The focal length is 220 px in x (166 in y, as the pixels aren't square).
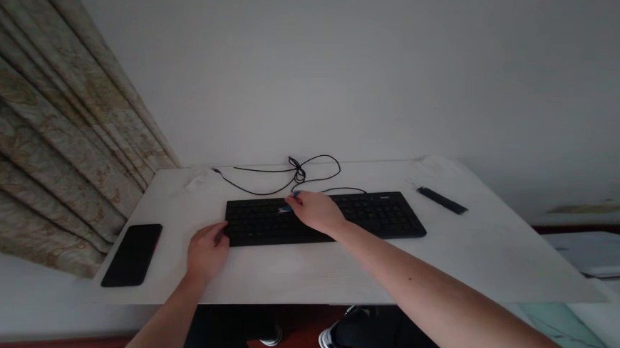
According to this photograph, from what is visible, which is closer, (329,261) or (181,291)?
(181,291)

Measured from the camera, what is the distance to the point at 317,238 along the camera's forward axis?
0.450 metres

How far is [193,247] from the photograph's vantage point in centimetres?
37.2

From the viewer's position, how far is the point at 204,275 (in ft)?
1.138

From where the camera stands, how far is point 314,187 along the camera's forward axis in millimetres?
588

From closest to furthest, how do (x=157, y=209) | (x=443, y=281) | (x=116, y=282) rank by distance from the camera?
(x=443, y=281)
(x=116, y=282)
(x=157, y=209)

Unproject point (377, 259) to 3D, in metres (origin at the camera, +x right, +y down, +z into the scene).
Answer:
(0.089, 0.154, 0.321)

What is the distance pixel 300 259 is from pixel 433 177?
44.5 centimetres

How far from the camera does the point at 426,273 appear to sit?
11.50 inches

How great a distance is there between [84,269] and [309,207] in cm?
47.6

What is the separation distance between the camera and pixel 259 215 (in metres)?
0.487

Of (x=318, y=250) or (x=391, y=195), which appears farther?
(x=391, y=195)

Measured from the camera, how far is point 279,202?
0.526 metres

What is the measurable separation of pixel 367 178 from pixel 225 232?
0.402 metres

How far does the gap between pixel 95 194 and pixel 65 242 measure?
0.115 meters

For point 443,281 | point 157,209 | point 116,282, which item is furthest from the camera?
point 157,209

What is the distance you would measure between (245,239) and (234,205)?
0.116 m

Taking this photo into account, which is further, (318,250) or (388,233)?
(388,233)

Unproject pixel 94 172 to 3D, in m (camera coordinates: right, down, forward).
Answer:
(-0.387, -0.003, 0.333)

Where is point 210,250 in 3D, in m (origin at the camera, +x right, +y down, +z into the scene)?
(-0.180, 0.187, 0.374)

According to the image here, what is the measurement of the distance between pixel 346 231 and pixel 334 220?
0.030 meters

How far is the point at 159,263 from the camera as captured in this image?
1.284 feet

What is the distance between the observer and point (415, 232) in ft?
1.646
